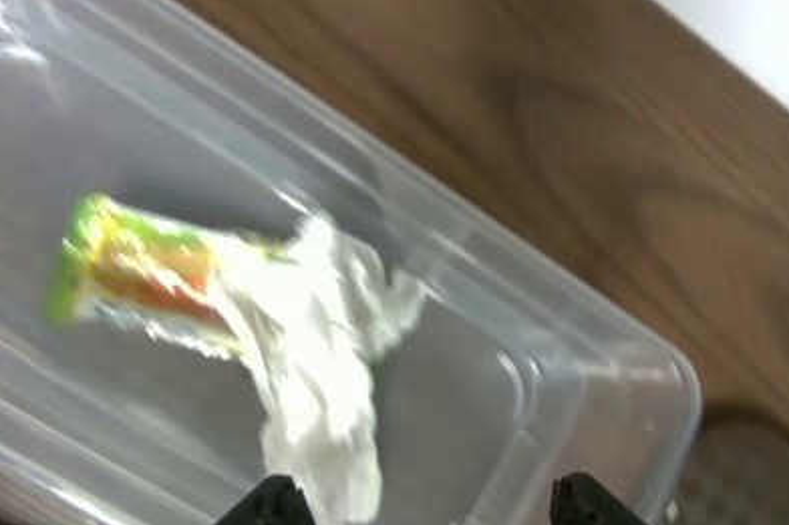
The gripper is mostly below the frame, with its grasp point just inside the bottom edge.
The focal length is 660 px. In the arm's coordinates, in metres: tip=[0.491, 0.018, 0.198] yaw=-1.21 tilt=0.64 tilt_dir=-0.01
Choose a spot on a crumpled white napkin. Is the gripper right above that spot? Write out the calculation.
Crumpled white napkin: at (317, 369)
Going straight down, the gripper lands at: (307, 422)
Gap right in the image ≈ 0.002 m
Gap up in the image ≈ 0.020 m
Image right, in the arm's axes = (cos(yaw), sin(yaw)) = (cos(-1.21), sin(-1.21)) = (0.353, -0.936)
Image up, in the arm's axes = (-sin(yaw), cos(yaw)) = (0.936, 0.353)
Move = gap right × image right + gap up × image up = 0.002 × (0.353, -0.936) + 0.020 × (0.936, 0.353) = (0.019, 0.005) m
Target = tip + move = (0.491, 0.018) + (0.019, 0.005) = (0.510, 0.023) m
Distance to move = √(0.019² + 0.005²) = 0.01965 m
Lined up (within 0.02 m)? 0.01965 < 0.02, so yes
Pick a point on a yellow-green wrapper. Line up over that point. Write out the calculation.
Yellow-green wrapper: at (135, 278)
Going straight down, the gripper lands at: (307, 422)
Gap right in the image ≈ -0.066 m
Gap up in the image ≈ 0.054 m
Image right, in the arm's axes = (cos(yaw), sin(yaw)) = (cos(-1.21), sin(-1.21)) = (0.353, -0.936)
Image up, in the arm's axes = (-sin(yaw), cos(yaw)) = (0.936, 0.353)
Move = gap right × image right + gap up × image up = -0.066 × (0.353, -0.936) + 0.054 × (0.936, 0.353) = (0.027, 0.081) m
Target = tip + move = (0.491, 0.018) + (0.027, 0.081) = (0.518, 0.099) m
Distance to move = √(0.027² + 0.081²) = 0.085 m
Lined up before the move (within 0.02 m)? 0.085 ≥ 0.02, so no
